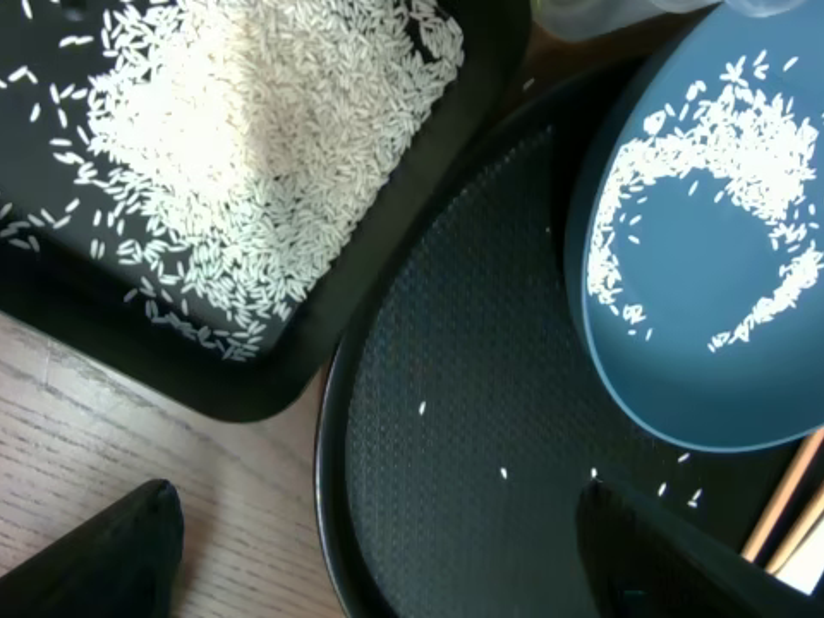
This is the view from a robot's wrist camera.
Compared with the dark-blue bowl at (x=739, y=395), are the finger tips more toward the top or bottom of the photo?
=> The finger tips are nearer the bottom of the photo than the dark-blue bowl at (x=739, y=395).
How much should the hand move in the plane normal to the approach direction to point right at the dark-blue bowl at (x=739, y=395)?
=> The gripper should go 177 millimetres right and 86 millimetres down.
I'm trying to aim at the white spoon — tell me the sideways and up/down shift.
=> It needs 249 millimetres right and 208 millimetres down.
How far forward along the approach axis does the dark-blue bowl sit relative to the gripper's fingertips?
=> 156 millimetres more.
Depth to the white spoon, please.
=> The camera is 325 millimetres from the white spoon.
